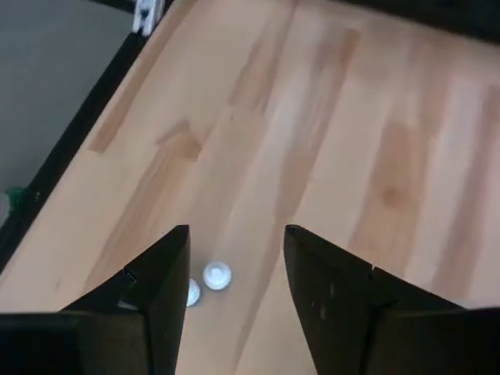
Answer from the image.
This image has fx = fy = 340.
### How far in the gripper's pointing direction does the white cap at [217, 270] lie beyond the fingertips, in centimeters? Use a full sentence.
The axial distance from the jaws to the white cap at [217, 270] is 7.8 centimeters.

